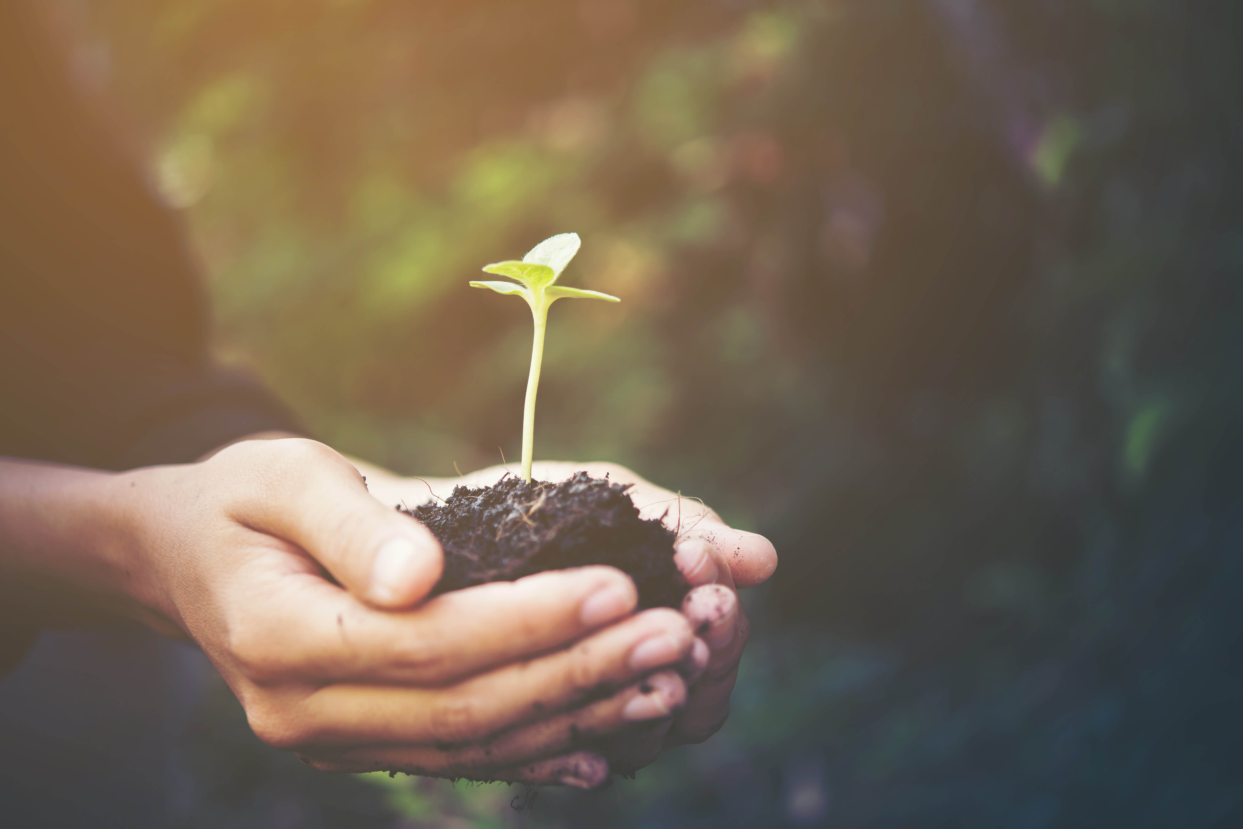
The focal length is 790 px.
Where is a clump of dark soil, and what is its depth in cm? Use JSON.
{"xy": [551, 535], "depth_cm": 21.4}
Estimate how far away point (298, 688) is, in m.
0.220
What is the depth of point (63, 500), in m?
0.315
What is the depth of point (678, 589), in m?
0.226
